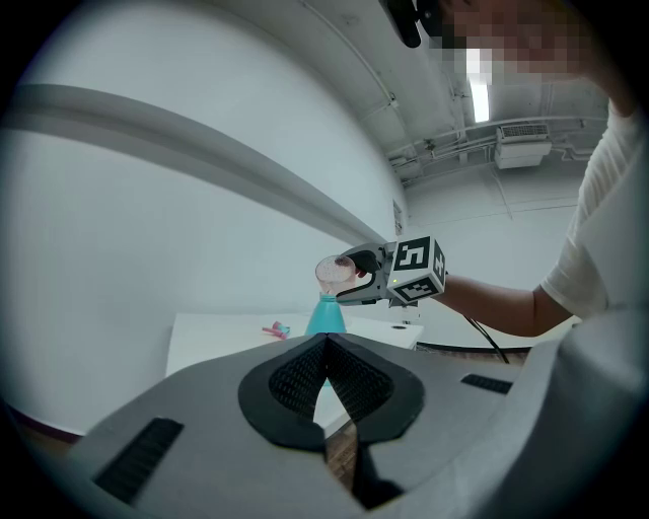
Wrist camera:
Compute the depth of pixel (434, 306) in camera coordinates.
Somewhere near 86 inches.
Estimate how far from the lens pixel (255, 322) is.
Roughly 21 inches from the viewpoint.
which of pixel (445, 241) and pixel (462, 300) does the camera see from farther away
The farther one is pixel (445, 241).
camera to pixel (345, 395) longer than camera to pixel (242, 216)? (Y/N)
N
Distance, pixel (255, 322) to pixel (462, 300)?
Looks like 24 inches.
